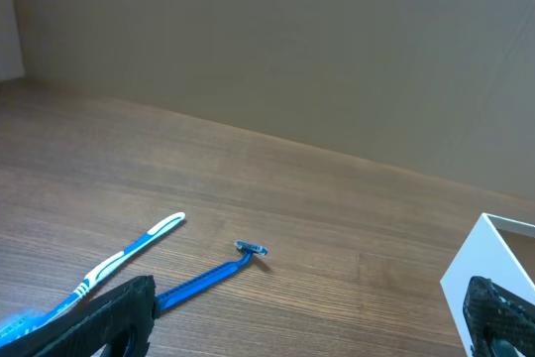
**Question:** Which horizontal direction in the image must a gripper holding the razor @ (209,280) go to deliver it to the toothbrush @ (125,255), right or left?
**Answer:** left

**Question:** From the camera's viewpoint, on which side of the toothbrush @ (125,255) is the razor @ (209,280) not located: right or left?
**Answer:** left

